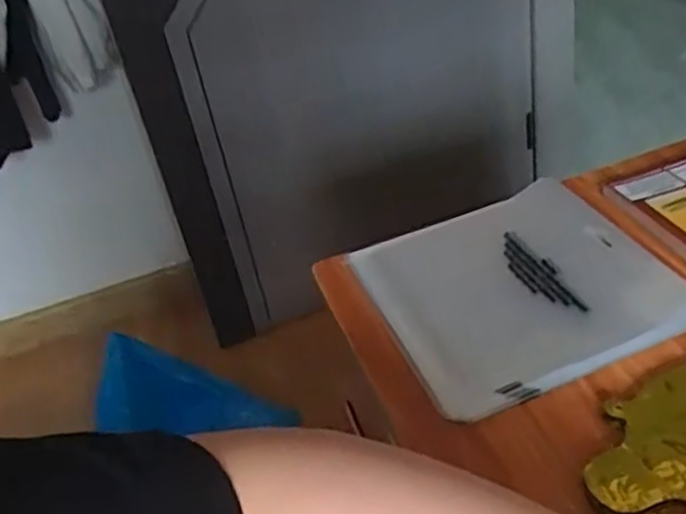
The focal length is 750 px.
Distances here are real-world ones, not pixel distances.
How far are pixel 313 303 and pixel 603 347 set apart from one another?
1274mm

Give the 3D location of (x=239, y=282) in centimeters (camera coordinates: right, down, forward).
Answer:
(-23.1, 5.6, 174.5)

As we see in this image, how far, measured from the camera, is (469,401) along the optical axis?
474 millimetres

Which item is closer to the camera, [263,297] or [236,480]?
[236,480]

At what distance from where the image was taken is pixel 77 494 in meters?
0.301

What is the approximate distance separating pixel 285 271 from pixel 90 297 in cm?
45.4

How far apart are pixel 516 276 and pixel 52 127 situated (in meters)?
1.205

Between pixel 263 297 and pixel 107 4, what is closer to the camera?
pixel 107 4

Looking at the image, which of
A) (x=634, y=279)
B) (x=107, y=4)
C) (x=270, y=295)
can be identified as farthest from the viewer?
(x=270, y=295)

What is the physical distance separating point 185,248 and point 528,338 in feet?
4.408

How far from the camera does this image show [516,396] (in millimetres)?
472

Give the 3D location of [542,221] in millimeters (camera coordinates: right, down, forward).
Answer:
(164, -29, 603)

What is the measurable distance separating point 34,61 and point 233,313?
0.683m

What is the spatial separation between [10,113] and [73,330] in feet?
2.053

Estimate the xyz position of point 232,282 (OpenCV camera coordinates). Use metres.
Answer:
(-0.247, 0.056, 1.759)

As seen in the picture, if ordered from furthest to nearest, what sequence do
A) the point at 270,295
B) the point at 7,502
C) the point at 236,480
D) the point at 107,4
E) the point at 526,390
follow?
1. the point at 270,295
2. the point at 107,4
3. the point at 526,390
4. the point at 236,480
5. the point at 7,502

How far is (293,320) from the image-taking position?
174.2cm

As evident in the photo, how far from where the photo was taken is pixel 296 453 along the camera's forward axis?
356 mm

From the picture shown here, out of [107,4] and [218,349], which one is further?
[218,349]

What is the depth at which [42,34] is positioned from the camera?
1.367m

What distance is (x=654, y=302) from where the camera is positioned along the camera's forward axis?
1.635ft

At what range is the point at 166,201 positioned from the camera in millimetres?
1687

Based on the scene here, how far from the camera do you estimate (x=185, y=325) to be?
5.932 ft
